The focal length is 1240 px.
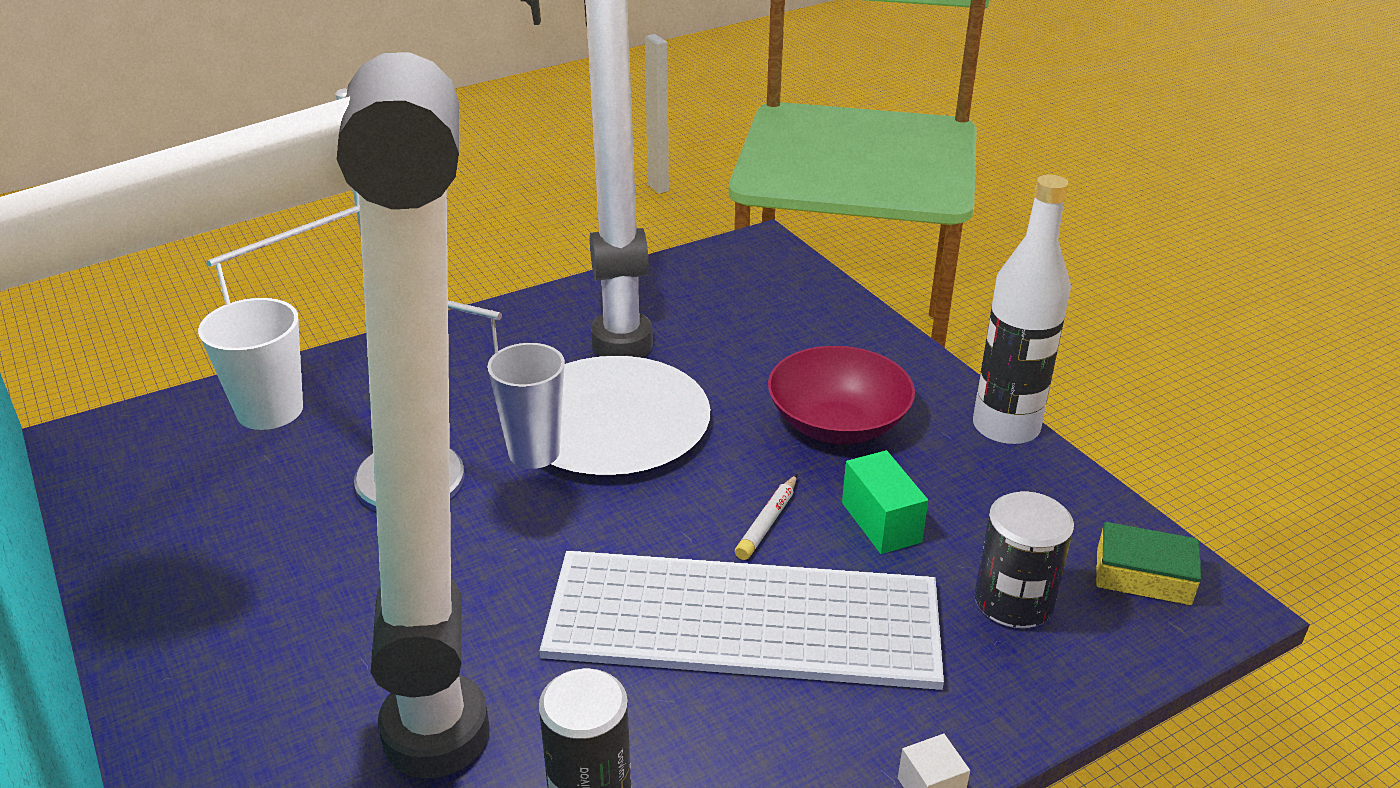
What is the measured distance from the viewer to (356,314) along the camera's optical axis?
8.962 feet

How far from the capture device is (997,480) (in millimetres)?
1322

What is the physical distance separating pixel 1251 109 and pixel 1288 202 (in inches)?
23.97

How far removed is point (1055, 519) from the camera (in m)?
1.107

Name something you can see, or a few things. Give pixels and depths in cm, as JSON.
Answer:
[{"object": "sponge", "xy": [1148, 563], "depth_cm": 116.7}, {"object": "can", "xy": [1023, 559], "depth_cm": 109.5}]

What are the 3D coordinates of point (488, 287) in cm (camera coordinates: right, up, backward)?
(-48.3, 24.3, -282.7)

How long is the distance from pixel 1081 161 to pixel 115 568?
2.822 m

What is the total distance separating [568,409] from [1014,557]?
1.794 ft

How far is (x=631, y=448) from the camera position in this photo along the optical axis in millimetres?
1356

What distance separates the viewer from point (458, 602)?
987 millimetres

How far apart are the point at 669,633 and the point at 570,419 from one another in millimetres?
356

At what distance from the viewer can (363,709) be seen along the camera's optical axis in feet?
3.506

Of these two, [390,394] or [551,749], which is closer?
[390,394]

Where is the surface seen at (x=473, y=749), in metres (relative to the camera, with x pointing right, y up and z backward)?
(-0.186, -0.291, -1.015)

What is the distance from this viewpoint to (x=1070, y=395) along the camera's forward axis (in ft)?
8.203

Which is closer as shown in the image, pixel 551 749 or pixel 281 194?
pixel 281 194

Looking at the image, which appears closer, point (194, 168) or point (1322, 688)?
point (194, 168)

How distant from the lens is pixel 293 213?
3.112 meters
